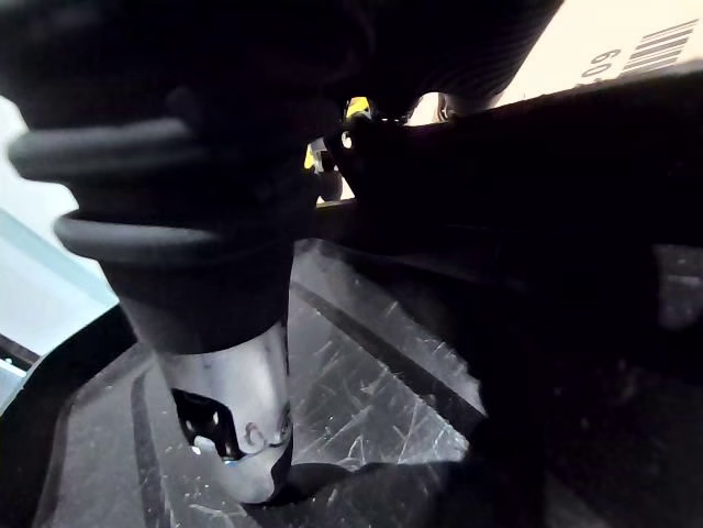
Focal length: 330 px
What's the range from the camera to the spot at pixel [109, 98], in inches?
1.6
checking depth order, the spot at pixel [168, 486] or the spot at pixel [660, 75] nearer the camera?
spot at pixel [660, 75]
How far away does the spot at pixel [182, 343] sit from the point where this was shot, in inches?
2.4
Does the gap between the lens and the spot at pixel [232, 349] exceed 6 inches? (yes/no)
No.
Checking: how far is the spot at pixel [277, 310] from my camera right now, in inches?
2.6
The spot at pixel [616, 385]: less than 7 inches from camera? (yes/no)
Yes.
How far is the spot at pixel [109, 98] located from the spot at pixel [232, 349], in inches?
1.7
